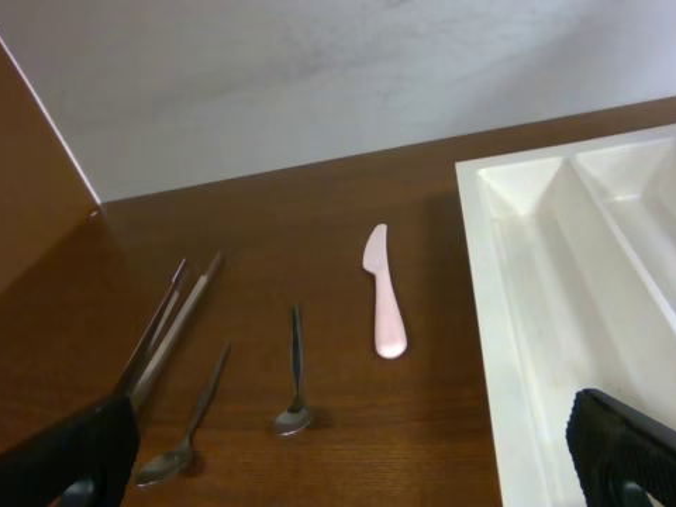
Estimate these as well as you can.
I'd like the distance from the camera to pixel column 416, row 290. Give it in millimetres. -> That's 356 mm.
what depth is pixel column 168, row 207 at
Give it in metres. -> 0.630 m.
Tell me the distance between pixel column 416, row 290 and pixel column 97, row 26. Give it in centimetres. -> Close to 51.2 cm.
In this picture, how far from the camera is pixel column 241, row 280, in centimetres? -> Estimated at 43.5 cm.
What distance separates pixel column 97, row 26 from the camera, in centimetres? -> 56.4 cm, roughly.
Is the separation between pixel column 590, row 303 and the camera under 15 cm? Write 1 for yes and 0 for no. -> 0
